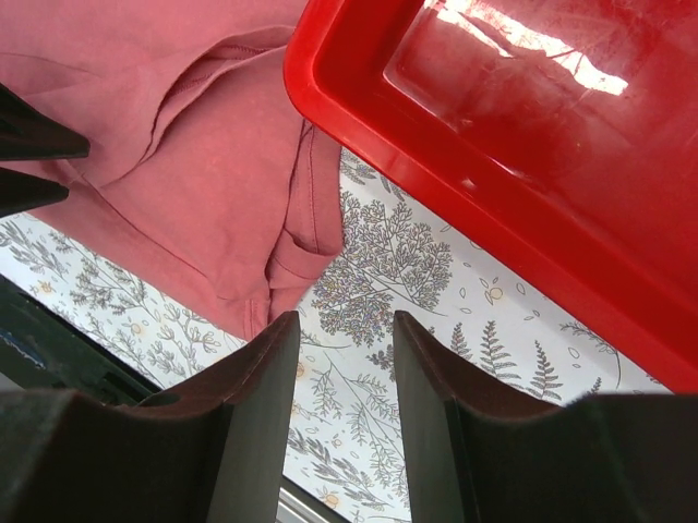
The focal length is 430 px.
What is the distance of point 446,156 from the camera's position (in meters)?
0.198

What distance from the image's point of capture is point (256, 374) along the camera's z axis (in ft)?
0.295

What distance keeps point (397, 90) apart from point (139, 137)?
0.171m

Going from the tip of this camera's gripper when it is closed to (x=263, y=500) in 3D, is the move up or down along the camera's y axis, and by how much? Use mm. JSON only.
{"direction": "down", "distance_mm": 31}

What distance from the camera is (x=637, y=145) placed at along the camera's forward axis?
0.203 m

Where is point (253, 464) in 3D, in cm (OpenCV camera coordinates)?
(-1.8, 3.8, 8.1)

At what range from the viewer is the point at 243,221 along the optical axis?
0.921 feet

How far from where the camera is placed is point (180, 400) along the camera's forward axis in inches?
2.86

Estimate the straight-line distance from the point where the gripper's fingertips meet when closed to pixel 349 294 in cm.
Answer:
13.7

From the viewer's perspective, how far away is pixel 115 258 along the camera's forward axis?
324 millimetres

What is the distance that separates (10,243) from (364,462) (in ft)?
1.170

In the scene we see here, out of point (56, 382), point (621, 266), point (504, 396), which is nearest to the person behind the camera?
point (504, 396)

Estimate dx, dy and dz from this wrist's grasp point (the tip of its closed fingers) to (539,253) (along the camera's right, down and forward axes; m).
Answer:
(0.074, -0.024, 0.014)

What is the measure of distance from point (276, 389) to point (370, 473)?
0.914 ft

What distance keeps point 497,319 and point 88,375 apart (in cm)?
38.0

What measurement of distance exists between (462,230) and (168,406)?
5.12 inches

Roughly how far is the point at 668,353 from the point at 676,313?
63mm

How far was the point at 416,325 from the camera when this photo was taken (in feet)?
0.424

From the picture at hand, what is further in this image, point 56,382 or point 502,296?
point 56,382

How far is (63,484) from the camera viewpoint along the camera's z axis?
3.4cm

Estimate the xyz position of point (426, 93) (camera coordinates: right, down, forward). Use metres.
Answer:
(0.040, -0.090, 0.222)

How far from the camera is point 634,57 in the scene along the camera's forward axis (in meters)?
0.191

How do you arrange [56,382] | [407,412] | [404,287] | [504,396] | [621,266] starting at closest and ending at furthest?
[504,396] < [407,412] < [621,266] < [404,287] < [56,382]

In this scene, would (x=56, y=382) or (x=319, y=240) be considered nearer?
(x=319, y=240)

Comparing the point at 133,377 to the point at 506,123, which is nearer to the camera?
the point at 506,123

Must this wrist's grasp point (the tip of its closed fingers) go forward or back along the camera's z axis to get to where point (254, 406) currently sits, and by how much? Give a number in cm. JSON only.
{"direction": "back", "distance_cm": 6.8}

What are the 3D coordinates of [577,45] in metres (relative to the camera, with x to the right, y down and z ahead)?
(0.106, -0.103, 0.196)
